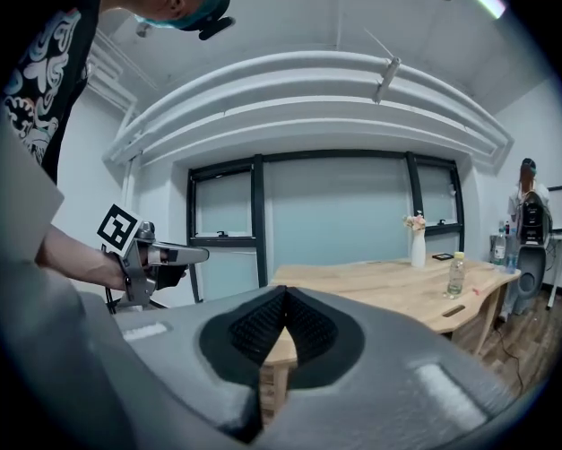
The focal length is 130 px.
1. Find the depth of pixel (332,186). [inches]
About 51.0 inches.
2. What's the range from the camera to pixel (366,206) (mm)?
Roughly 1244 millimetres.
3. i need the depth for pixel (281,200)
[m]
About 1.371 metres from the camera.
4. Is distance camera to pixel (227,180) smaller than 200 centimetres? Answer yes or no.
yes
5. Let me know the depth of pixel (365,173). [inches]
Looks like 48.8 inches.
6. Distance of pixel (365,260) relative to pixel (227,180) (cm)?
About 173.5 centimetres.
